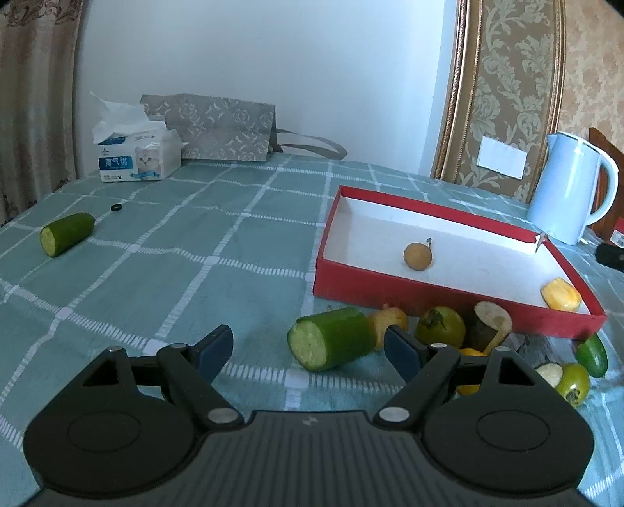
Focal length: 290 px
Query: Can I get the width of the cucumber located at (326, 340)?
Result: About 3.1 cm.
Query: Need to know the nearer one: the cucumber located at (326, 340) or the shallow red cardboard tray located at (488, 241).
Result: The cucumber.
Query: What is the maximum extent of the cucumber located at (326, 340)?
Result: About 5.0 cm.
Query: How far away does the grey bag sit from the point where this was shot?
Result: About 50.4 cm.
